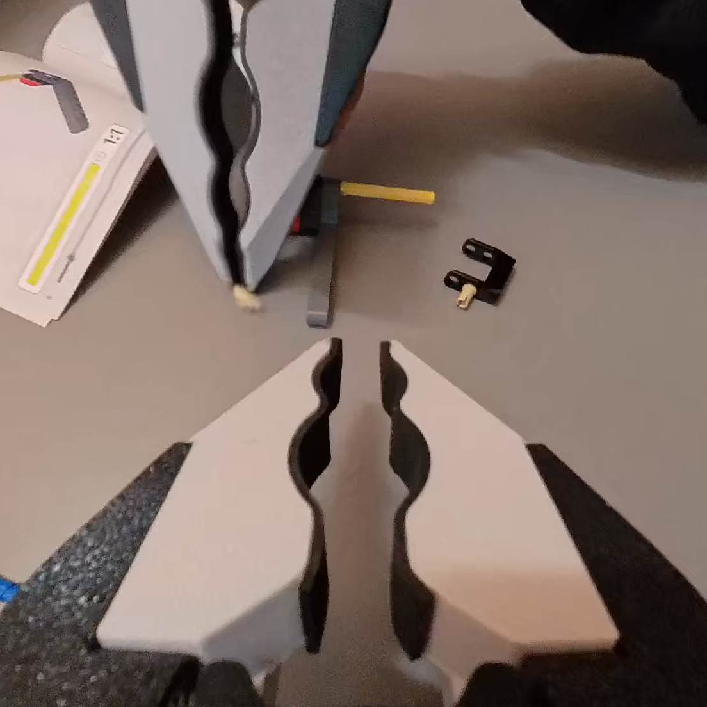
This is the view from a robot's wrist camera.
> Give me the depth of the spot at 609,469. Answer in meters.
Estimated at 0.181 meters.
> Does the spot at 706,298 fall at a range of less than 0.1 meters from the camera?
no
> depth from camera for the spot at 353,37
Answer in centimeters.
Approximately 15.6 centimeters.
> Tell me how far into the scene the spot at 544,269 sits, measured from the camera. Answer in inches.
Somewhere near 9.1 inches.
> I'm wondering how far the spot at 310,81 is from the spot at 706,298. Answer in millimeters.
approx 189 millimeters
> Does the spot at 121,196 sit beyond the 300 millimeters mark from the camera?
no
